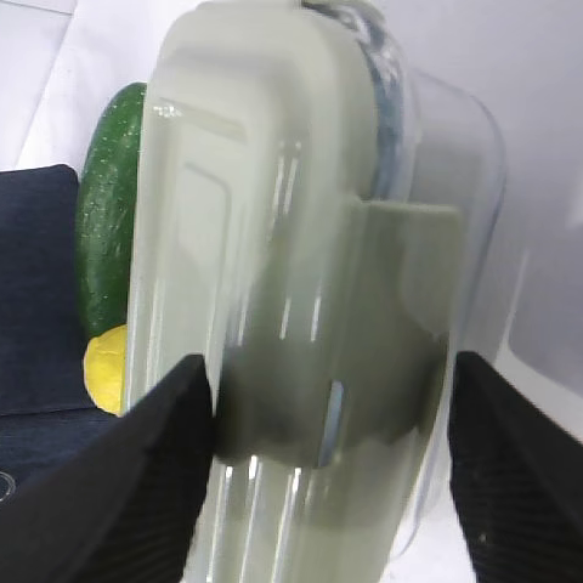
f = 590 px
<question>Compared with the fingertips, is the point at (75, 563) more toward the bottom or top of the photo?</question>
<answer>bottom</answer>
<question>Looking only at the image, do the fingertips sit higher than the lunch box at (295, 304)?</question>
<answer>no</answer>
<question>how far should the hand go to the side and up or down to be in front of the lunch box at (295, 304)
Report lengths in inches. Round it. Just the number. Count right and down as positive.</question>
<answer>(0, -1)</answer>
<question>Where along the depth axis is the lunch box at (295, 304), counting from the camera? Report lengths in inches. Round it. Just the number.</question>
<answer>4</answer>
